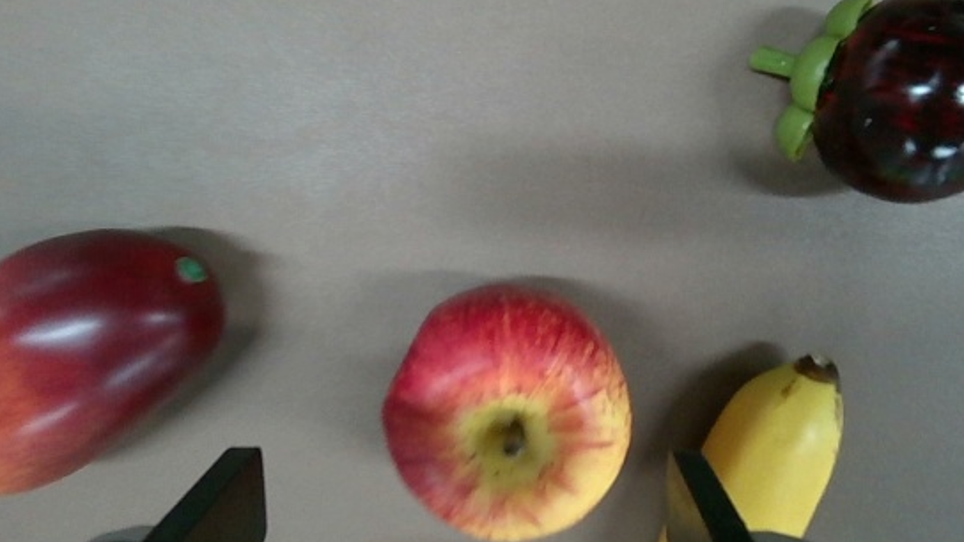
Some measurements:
**In this photo, which edge of the apple at (507, 410) faces toward the banana at (755, 477): left or right? Return JSON.**
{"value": "right"}

**To close the gap between the apple at (507, 410) and the red mango at (69, 355) by moving only the apple at (507, 410), which way should the arm slide it in the image, right or left? Return JSON.**
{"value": "left"}

**If the gripper must move away from the banana at (755, 477), should it shift left or right in this view? Return JSON.**
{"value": "left"}

